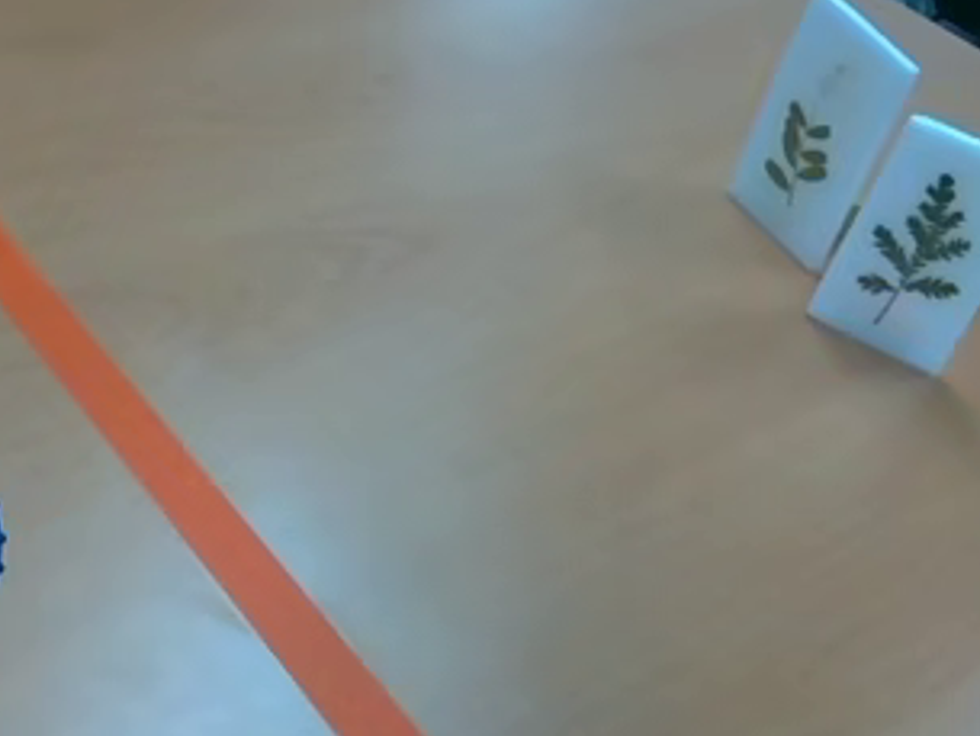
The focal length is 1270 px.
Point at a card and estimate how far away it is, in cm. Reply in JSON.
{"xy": [843, 88], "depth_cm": 50.4}
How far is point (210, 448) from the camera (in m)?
0.400
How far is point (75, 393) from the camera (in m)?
0.406
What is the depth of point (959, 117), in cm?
65.9
